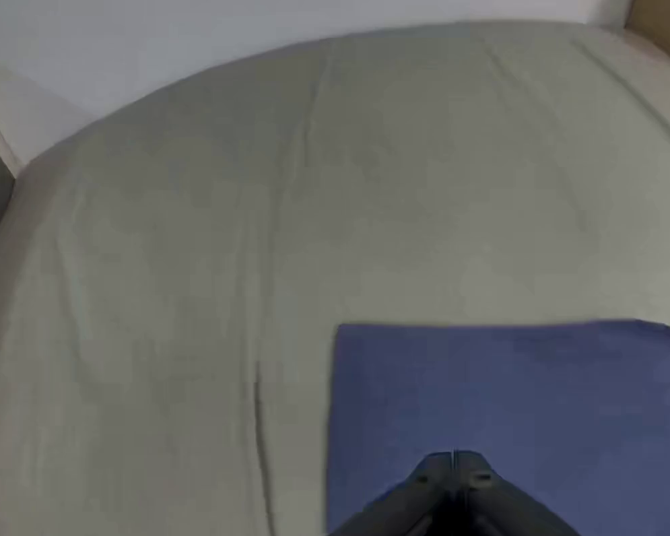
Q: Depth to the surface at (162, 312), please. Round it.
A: 32 centimeters
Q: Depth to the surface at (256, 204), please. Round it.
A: 38 centimeters
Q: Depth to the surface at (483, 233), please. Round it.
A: 30 centimeters
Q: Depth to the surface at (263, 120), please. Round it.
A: 49 centimeters
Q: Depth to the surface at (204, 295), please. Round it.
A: 32 centimeters
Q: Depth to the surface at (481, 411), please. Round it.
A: 21 centimeters
